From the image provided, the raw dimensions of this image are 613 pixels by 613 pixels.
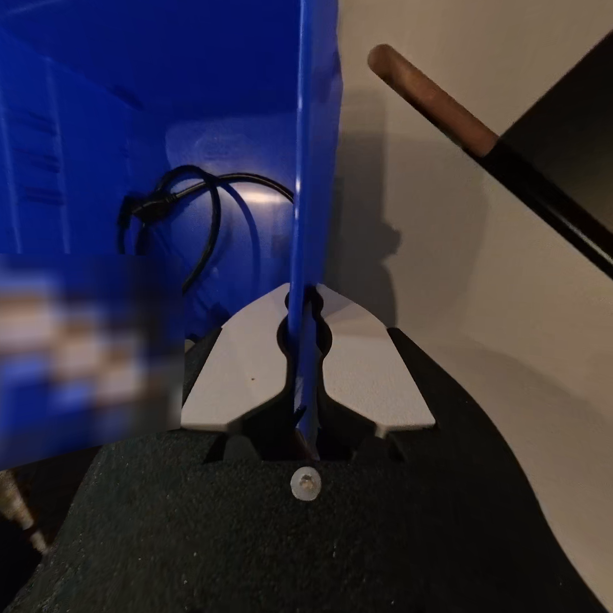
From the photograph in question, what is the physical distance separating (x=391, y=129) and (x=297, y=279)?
0.18 meters

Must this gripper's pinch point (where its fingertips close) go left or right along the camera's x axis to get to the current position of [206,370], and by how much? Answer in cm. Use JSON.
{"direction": "left", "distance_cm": 3.0}

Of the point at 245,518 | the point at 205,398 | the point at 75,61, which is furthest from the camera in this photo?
the point at 75,61

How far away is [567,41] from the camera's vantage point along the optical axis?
0.17 meters

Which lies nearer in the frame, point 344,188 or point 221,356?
point 221,356

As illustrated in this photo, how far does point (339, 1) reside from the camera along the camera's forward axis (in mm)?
204

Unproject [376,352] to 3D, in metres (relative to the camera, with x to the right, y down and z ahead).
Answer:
(0.023, 0.015, 0.083)

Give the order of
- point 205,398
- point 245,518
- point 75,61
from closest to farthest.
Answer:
1. point 245,518
2. point 205,398
3. point 75,61

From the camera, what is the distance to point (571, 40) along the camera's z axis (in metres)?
0.17

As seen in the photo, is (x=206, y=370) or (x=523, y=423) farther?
(x=523, y=423)

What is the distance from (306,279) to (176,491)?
82 mm

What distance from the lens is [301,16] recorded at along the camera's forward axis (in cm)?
8.1

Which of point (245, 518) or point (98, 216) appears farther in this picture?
point (98, 216)

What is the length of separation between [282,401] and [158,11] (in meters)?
0.20

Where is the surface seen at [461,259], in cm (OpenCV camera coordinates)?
(11.7, -3.5, 19.4)

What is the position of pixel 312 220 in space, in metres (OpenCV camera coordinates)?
(0.002, -0.036, 0.109)

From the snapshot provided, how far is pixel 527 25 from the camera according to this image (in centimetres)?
17.6

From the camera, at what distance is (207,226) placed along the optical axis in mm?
208

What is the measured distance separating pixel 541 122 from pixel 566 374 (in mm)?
176

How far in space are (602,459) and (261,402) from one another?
258 millimetres

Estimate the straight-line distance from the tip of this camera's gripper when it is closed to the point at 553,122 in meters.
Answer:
0.21

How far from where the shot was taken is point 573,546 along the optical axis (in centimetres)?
18.5

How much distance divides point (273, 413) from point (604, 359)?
23.8 centimetres

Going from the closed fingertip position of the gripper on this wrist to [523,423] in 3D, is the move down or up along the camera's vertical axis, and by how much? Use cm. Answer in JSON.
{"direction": "down", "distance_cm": 9.7}

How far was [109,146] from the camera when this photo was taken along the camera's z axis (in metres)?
0.20

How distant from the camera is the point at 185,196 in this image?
208 millimetres

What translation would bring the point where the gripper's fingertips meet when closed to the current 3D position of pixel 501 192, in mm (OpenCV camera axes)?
(141, -72, 42)
